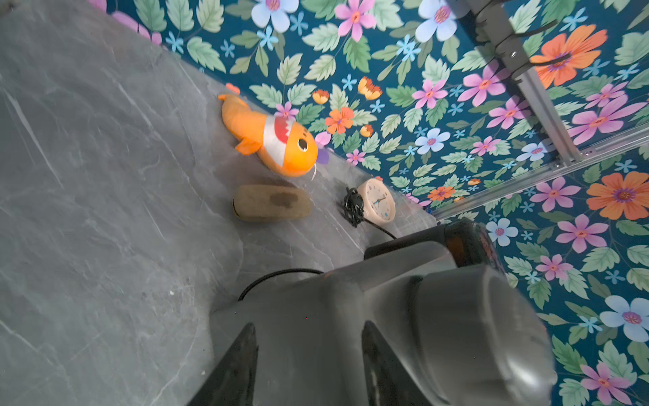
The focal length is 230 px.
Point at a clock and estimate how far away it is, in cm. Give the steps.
Pixel: (379, 210)
Edges: (371, 178), (382, 224)
Apparent span = sqrt((382 - 371)**2 + (224 - 178)**2) = 47 px
Actual span ~ 12.5 cm
Depth = focal length * actual span / apparent span = 230 * 12.5 / 47 = 61.2 cm
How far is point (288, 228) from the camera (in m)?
0.453
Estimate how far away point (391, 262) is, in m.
0.166
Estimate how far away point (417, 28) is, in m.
0.422
